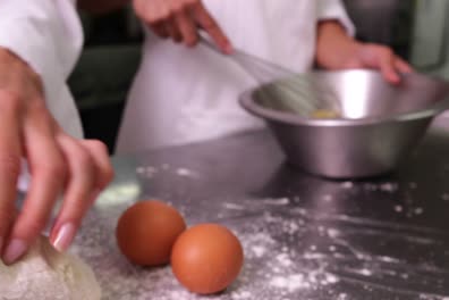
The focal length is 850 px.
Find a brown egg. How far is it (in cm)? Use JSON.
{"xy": [206, 258], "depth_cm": 59.4}
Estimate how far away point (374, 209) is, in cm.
73.1
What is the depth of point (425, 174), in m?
0.80
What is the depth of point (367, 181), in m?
0.79
